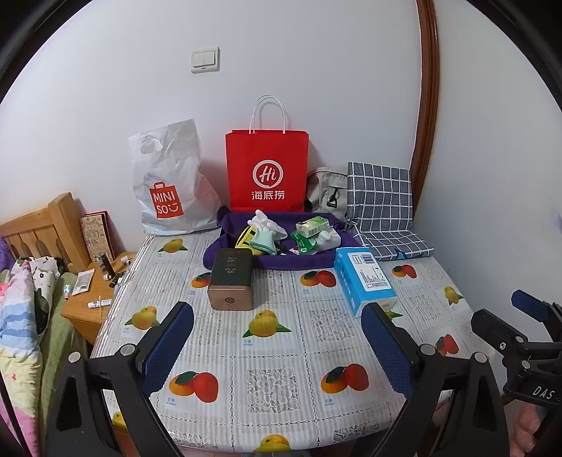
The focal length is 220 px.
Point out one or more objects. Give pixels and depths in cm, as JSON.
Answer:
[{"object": "grey bag", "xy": [327, 191], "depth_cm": 65.6}, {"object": "red paper bag", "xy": [269, 172], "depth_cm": 58.5}, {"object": "purple cloth tray", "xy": [299, 258], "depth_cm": 49.2}, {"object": "white MINISO bag", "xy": [169, 186], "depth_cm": 48.1}, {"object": "mint glove", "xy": [265, 237], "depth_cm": 53.4}, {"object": "blue tissue pack", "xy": [364, 280], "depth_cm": 40.5}]

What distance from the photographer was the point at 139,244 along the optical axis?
79.9 cm

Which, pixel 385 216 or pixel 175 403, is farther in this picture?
pixel 385 216

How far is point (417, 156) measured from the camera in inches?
26.80

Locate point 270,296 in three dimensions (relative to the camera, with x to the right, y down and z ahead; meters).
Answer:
(-0.014, 0.108, 0.443)

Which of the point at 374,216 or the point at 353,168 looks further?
the point at 374,216

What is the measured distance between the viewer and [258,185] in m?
0.606

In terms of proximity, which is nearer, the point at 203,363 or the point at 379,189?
the point at 203,363

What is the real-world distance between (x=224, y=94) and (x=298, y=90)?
22.9cm

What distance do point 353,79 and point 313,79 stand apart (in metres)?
0.145

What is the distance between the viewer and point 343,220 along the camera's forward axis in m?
0.678

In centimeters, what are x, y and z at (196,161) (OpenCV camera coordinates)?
(-20.1, -20.6, 48.4)

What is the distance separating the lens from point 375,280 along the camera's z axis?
0.405 m

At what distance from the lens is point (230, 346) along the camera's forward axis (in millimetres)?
342

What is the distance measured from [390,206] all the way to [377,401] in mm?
573

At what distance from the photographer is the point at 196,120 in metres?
0.572

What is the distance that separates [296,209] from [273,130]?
267mm

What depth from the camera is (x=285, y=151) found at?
0.555 meters
